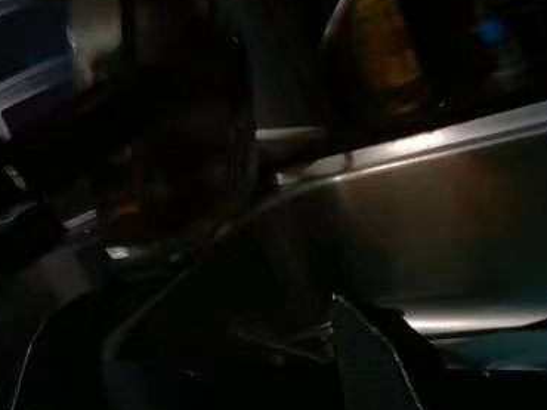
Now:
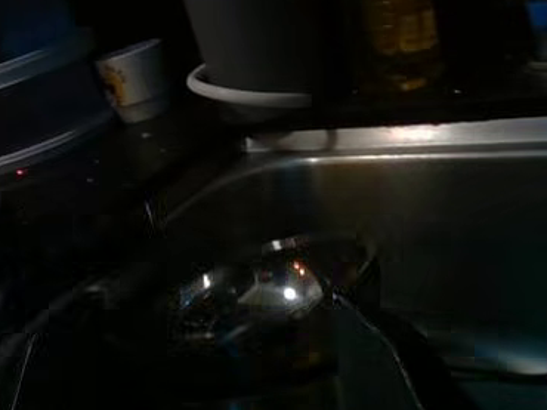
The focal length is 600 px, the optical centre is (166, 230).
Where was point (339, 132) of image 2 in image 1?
[354, 153]
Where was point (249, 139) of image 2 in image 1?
[279, 174]
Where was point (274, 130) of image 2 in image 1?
[299, 163]
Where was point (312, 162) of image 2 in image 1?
[336, 179]
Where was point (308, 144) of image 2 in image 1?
[330, 167]
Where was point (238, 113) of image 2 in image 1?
[267, 152]
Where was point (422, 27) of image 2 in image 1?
[405, 63]
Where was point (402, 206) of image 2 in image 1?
[416, 202]
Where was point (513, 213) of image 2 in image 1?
[506, 189]
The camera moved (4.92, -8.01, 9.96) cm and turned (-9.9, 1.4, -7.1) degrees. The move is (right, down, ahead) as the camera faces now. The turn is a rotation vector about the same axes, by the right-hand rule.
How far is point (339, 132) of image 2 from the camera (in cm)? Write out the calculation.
Same point in image 1: (354, 153)
Lens distortion: small
Without the rotation = (354, 153) rotated by (9.9, -1.4, 7.1) degrees = (359, 69)
Shift in y = 69 - 132 = -63 px
Pixels from centre = 69 - 230 = -161 px
Depth = (focal length · move down - pixels from centre · move ahead) / shift = (600 · (-8.01) - (-161) · 9.96) / (-63) = (-4806 - (-1603.56)) / (-63) = -3202.44 / (-63) = 50.8 cm
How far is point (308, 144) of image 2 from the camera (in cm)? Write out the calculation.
Same point in image 1: (330, 167)
Lens distortion: small
Without the rotation = (330, 167) rotated by (9.9, -1.4, 7.1) degrees = (332, 81)
Shift in y = 81 - 144 = -63 px
Pixels from centre = 81 - 230 = -149 px
Depth = (focal length · move down - pixels from centre · move ahead) / shift = (600 · (-8.01) - (-149) · 9.96) / (-63) = (-4806 - (-1484.04)) / (-63) = -3321.96 / (-63) = 52.7 cm
